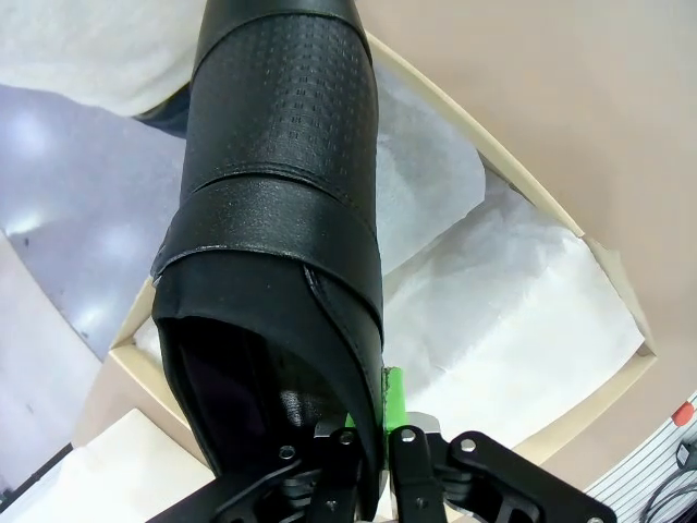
Report the depth value at the shoe at 285,163. Measure in meters. Answer in a sentence.
Answer:
That's 0.102 metres.
Find the box and give the pixel.
Answer:
623,300
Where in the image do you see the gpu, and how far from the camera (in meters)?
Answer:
This photo doesn't show any gpu.
